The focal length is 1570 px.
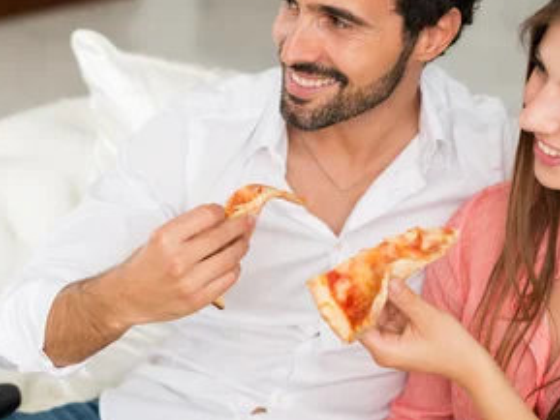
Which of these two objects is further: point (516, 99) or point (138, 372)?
point (516, 99)

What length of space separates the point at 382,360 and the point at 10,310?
1.83 ft

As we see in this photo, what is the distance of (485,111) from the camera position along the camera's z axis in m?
2.21

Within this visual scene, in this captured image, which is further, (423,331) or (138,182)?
(138,182)

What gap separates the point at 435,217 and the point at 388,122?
0.15m

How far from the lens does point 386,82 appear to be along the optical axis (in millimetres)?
2061

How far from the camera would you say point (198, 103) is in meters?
2.12

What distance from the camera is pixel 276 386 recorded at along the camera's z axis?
2.08m

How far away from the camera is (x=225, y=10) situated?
584cm

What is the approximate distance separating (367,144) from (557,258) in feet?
1.21

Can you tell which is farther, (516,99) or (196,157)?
(516,99)

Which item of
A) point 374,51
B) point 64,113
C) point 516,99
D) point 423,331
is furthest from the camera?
point 516,99

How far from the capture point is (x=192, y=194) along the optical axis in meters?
2.09

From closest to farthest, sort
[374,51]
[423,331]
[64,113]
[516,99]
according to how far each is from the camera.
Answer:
[423,331] < [374,51] < [64,113] < [516,99]

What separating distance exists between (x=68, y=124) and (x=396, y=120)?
648 mm

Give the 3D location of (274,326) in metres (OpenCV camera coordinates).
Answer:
(-0.01, 0.15, 2.09)

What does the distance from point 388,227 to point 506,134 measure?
0.81 feet

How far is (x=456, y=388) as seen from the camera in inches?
73.7

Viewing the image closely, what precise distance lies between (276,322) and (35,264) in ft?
1.07

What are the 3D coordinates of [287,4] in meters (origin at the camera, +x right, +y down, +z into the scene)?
(0.01, -0.27, 2.05)

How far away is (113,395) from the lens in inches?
85.0

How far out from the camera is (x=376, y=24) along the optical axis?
6.66 ft

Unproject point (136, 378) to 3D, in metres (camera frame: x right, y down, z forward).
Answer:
(-0.20, 0.23, 2.17)
